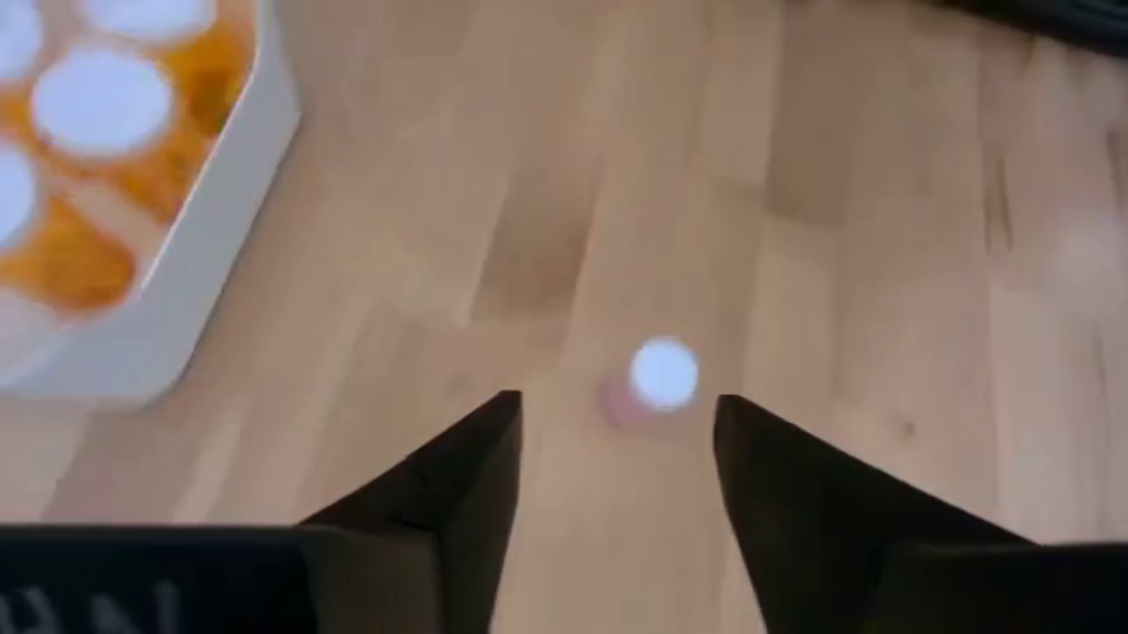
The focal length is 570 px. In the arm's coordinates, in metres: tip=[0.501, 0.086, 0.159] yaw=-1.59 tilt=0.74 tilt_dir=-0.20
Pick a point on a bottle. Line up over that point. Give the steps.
Bottle: at (658, 377)
Spot straight below the gripper: (537, 493)
Offset right in the picture ≈ 0.040 m
Offset up in the picture ≈ 0.038 m
Picture right, in the arm's axes = (cos(yaw), sin(yaw)) = (cos(-1.59), sin(-1.59)) = (-0.019, -1.000)
Picture up, in the arm's axes = (-sin(yaw), cos(yaw)) = (1.000, -0.019)
Move = offset right × picture right + offset up × picture up = 0.040 × (-0.019, -1.000) + 0.038 × (1.000, -0.019) = (0.037, -0.041) m
Goal = tip + move = (0.501, 0.086) + (0.037, -0.041) = (0.538, 0.045) m
Distance to move = √(0.037² + (-0.041)²) = 0.055 m
Lined up before the move (within 0.02 m)? 0.055 ≥ 0.02, so no
